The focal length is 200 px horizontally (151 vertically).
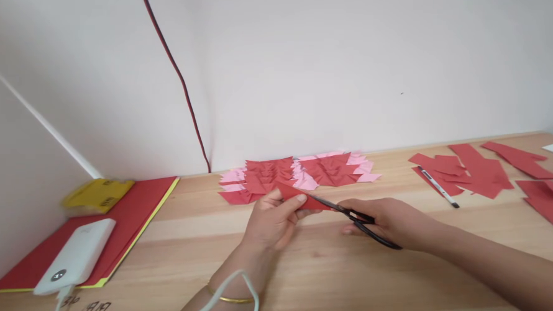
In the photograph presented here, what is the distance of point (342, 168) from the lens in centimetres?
44.6

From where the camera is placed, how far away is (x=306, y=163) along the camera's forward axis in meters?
0.488

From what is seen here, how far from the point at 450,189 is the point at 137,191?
745 millimetres

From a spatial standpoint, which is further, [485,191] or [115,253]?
[115,253]

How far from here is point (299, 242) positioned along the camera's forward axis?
0.343 m

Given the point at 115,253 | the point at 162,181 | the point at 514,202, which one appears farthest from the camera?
the point at 162,181

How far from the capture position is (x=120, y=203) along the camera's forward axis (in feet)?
1.797

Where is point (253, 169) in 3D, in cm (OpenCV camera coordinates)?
(-5.6, 4.8, 50.9)

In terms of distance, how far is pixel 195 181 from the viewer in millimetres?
553

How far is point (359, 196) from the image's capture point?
1.278 ft

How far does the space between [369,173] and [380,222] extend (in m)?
0.199

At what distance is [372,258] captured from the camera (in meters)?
0.299

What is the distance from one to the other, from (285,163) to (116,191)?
1.535 feet

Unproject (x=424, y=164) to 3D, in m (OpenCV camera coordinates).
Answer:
(0.341, 0.027, 0.426)

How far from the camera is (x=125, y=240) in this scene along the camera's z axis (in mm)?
441

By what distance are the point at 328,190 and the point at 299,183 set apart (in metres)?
0.065

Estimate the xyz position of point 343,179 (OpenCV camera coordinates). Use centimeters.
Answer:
(15.1, 7.2, 42.9)

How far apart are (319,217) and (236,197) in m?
0.195

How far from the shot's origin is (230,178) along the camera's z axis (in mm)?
516

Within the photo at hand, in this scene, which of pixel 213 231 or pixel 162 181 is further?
pixel 162 181

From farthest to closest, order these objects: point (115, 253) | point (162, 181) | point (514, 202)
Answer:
1. point (162, 181)
2. point (115, 253)
3. point (514, 202)

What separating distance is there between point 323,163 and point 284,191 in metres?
0.198
